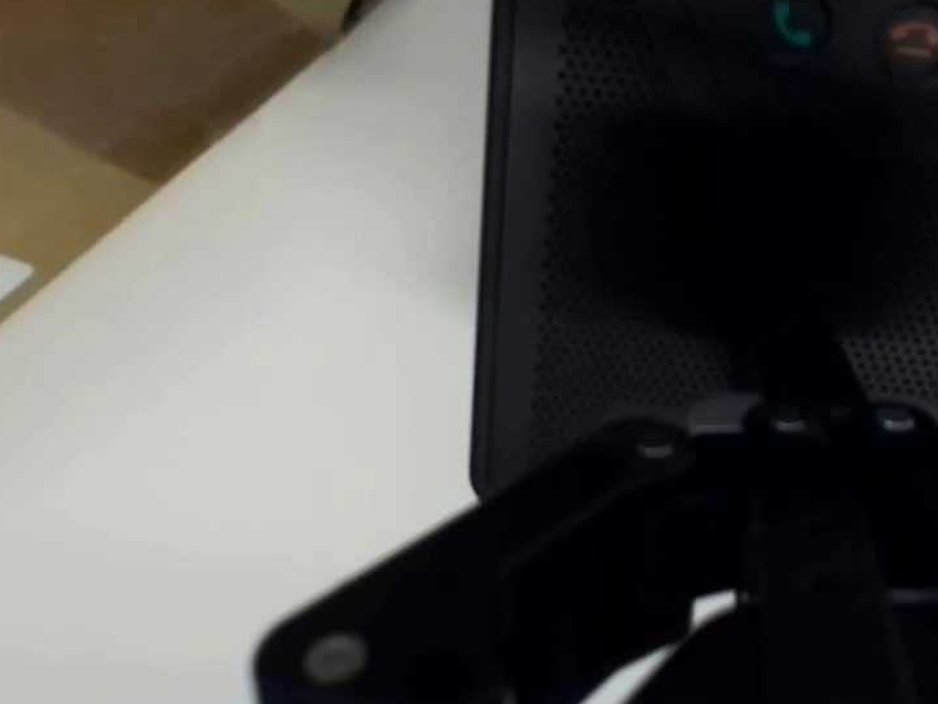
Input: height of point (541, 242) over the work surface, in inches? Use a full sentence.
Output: Measured up from the work surface, point (541, 242) is at 3.1 inches.
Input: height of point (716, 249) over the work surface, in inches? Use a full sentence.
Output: Point (716, 249) is 3.0 inches above the work surface.
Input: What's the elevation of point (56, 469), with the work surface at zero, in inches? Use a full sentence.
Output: Relative to the work surface, the height of point (56, 469) is 0.0 inches.
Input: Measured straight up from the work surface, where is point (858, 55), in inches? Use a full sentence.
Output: Measured up from the work surface, point (858, 55) is at 2.9 inches.
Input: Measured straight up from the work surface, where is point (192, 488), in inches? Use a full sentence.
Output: Measured up from the work surface, point (192, 488) is at 0.0 inches.
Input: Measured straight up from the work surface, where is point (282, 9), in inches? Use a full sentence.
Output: Measured up from the work surface, point (282, 9) is at 2.4 inches.
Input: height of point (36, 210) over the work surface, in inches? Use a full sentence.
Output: Relative to the work surface, the height of point (36, 210) is 2.4 inches.
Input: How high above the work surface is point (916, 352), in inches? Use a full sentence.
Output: Measured up from the work surface, point (916, 352) is at 2.9 inches.
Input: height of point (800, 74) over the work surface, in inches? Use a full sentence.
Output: Point (800, 74) is 3.0 inches above the work surface.
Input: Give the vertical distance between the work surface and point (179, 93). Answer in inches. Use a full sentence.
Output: Relative to the work surface, the height of point (179, 93) is 2.4 inches.
